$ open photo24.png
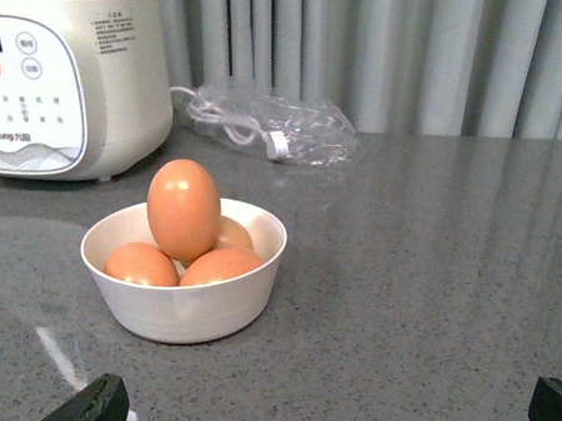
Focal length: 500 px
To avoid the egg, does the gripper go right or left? right
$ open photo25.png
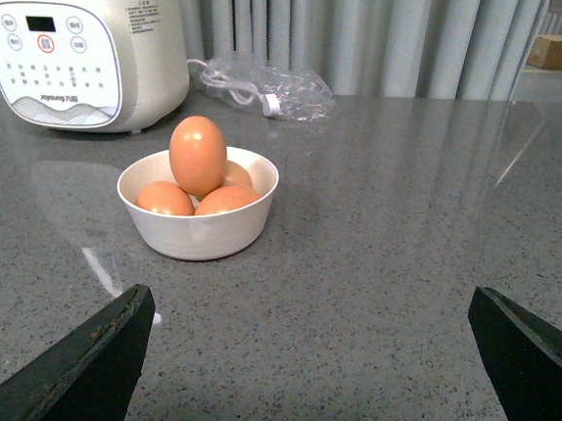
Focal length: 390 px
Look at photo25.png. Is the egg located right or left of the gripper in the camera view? left
